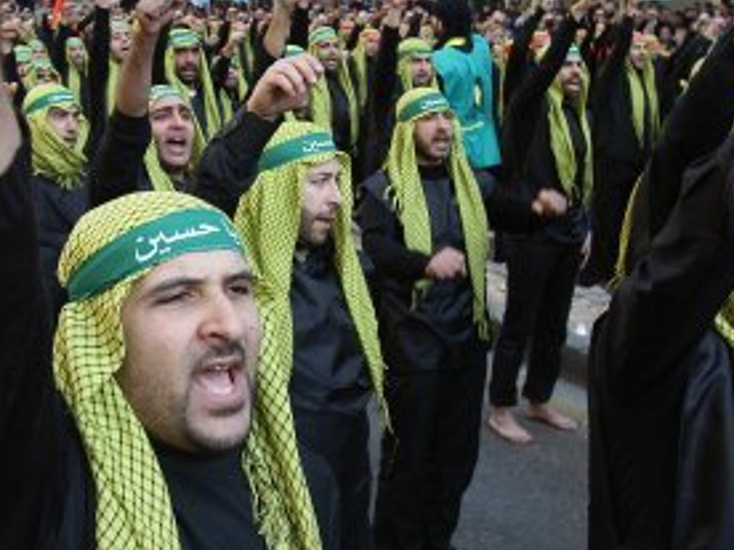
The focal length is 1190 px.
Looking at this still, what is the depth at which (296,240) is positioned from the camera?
3.72m

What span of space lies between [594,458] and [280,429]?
3.61 ft

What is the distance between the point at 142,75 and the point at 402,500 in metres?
2.14

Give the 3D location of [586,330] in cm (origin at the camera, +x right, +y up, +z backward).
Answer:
(141, -36, -808)

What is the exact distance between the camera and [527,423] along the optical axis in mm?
6772

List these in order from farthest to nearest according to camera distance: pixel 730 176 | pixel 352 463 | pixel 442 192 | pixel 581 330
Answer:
pixel 581 330, pixel 442 192, pixel 352 463, pixel 730 176

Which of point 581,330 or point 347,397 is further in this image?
point 581,330

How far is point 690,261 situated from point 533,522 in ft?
11.2

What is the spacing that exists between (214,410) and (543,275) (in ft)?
16.0

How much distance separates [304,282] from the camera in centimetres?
369

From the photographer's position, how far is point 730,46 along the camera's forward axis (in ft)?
10.7

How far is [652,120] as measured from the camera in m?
9.98

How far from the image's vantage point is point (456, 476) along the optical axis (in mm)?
5024

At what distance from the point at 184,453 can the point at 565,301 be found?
5.08 metres

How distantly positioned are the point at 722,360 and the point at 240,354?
120cm

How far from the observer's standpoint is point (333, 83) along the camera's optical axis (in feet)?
34.1

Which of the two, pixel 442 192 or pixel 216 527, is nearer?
pixel 216 527

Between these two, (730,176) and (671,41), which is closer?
(730,176)

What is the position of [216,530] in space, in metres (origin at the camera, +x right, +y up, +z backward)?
(-0.23, -0.39, -1.80)

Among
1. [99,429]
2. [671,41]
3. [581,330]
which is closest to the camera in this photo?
[99,429]

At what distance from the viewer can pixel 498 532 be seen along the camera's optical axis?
17.7ft

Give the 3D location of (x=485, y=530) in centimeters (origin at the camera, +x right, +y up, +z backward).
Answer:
(51, -112, -542)

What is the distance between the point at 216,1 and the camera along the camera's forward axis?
36511 millimetres
